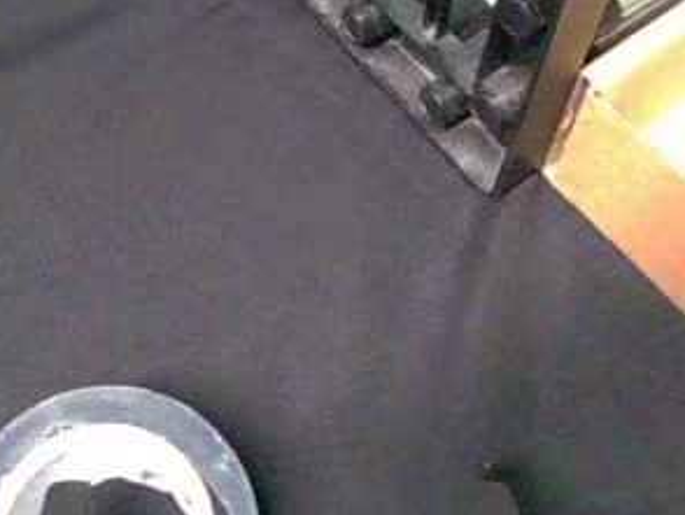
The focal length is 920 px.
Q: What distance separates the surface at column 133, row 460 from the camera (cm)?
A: 18.7
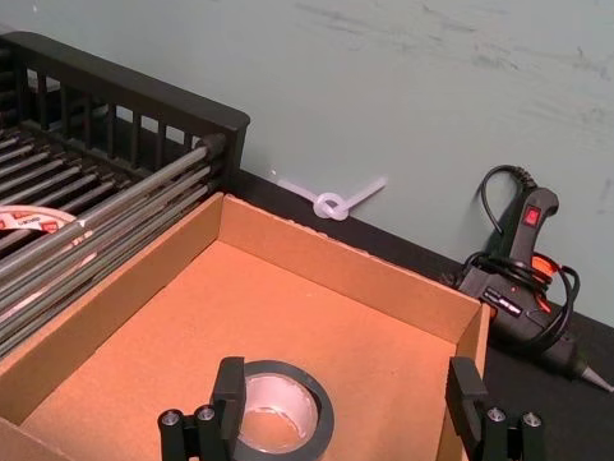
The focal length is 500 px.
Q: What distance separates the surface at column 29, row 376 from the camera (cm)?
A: 23.0
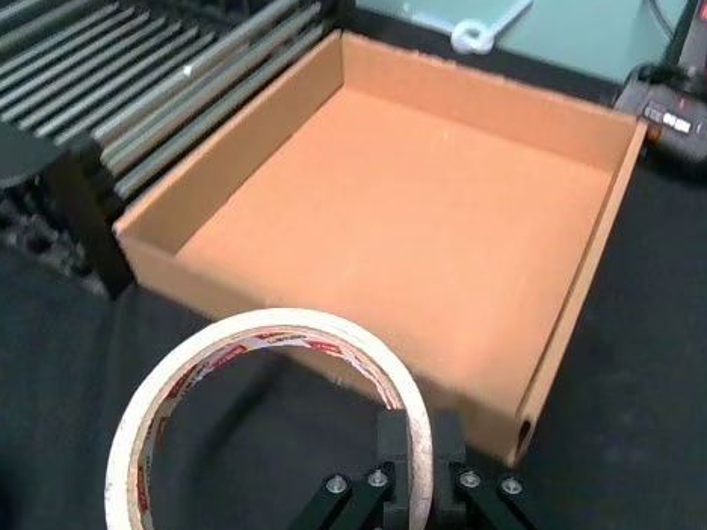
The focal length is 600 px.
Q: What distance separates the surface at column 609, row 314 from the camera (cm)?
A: 27.5
